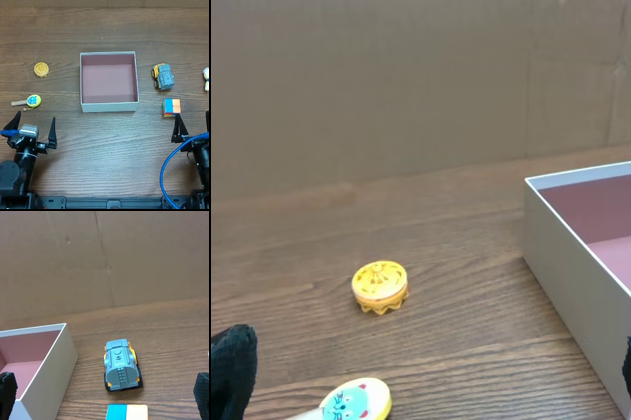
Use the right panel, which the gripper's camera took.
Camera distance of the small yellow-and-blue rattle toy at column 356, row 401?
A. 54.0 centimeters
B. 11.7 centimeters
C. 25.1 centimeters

C

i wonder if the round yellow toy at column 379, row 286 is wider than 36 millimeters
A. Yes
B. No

A

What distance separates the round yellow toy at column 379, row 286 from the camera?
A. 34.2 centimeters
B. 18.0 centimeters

A

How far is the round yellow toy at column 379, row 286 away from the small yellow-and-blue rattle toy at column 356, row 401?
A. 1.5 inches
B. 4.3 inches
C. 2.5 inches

B

